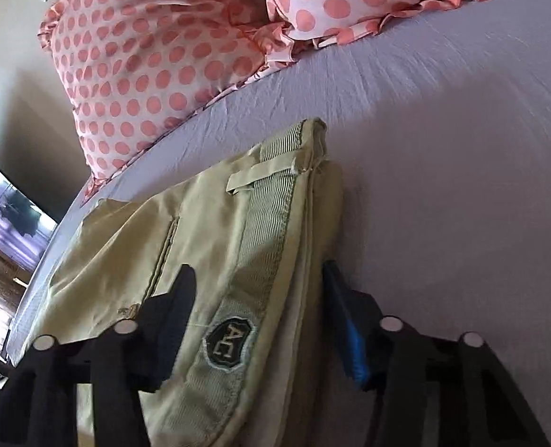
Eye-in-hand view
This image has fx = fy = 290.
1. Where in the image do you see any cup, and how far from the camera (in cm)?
I don't see any cup in this image.
2. At which pixel can you see a lavender sheet, and how far away, in cm?
470,171, 11.1 cm
3. Where in the image can you see any polka-dot pillows?
210,21
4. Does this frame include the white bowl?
no
